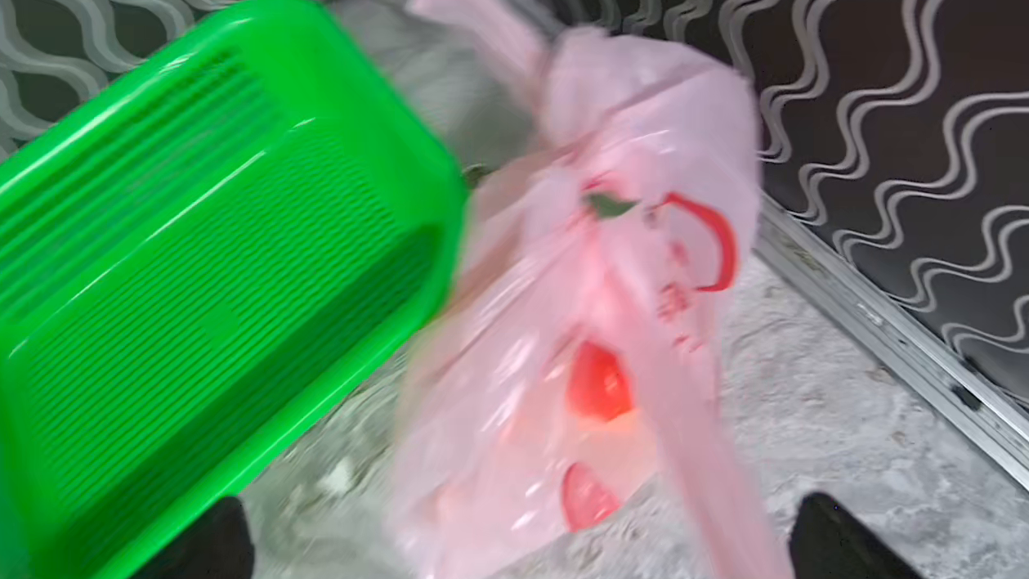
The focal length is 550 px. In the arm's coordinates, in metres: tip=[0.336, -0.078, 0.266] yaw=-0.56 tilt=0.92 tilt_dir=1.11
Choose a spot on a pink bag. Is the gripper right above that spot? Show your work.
Pink bag: at (574, 289)
Where the gripper would land: (588, 513)
Gap right in the picture ~ 0.003 m
Gap up in the picture ~ 0.075 m
Picture right, in the arm's axes = (cos(yaw), sin(yaw)) = (cos(-0.56), sin(-0.56)) = (0.847, -0.531)
Picture up, in the arm's axes = (-sin(yaw), cos(yaw)) = (0.531, 0.847)
Move = gap right * picture right + gap up * picture up = 0.003 * (0.847, -0.531) + 0.075 * (0.531, 0.847) = (0.042, 0.062) m
Goal = tip + move = (0.336, -0.078) + (0.042, 0.062) = (0.378, -0.016) m
Distance to move = sqrt(0.042**2 + 0.062**2) = 0.075 m
Lined up (within 0.02 m)? 0.075 >= 0.02, so no
